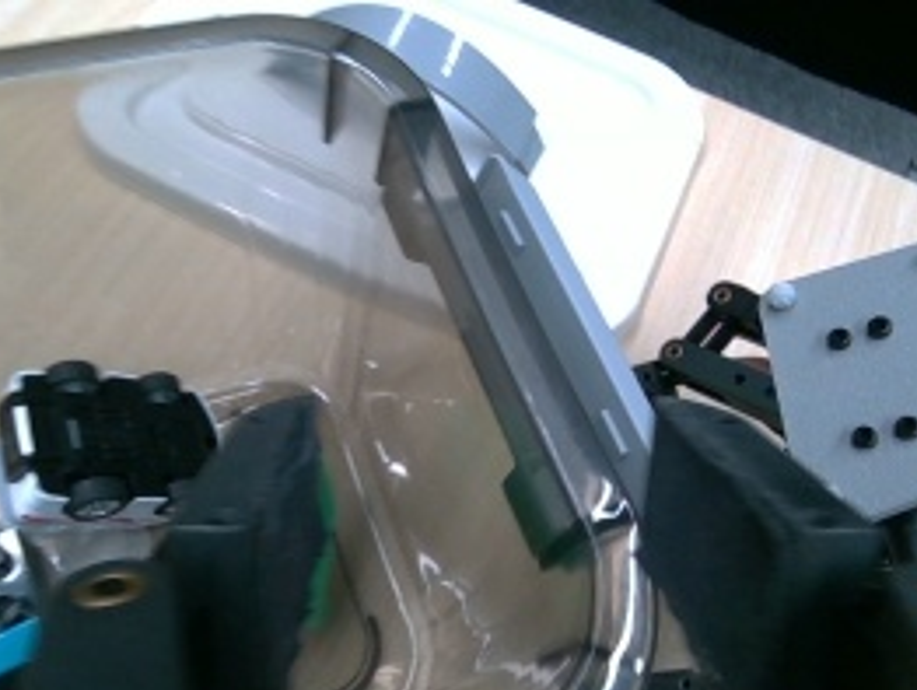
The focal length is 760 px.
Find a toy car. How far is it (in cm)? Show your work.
Pixel: (106, 439)
Endpoints: (105, 376), (105, 523)
Apparent size = 523 - 376 = 147 px
Real size ≈ 4.2 cm
Distance from the camera = focal length * real size / apparent size = 760 * 4.2 / 147 = 21.7 cm
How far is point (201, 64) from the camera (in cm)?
16.3
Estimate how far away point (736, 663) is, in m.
0.080
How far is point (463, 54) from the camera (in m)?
0.295
